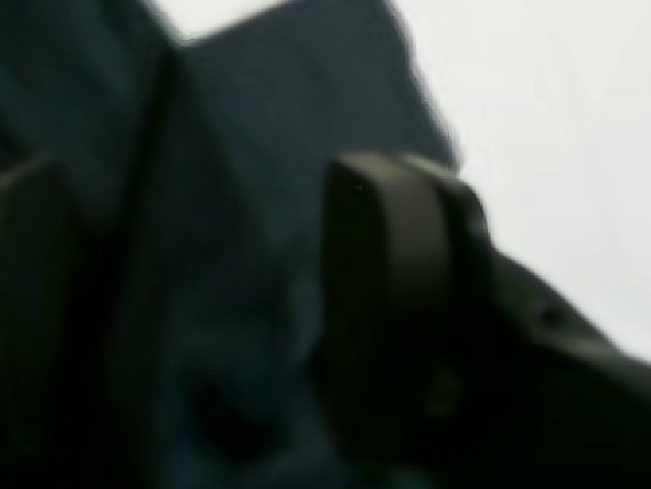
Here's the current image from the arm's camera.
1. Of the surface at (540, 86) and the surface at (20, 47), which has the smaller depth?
The surface at (20, 47) is in front.
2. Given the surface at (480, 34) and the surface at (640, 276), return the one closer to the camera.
The surface at (480, 34) is nearer the lens.
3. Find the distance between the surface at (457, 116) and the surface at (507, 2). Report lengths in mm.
roughly 89 mm
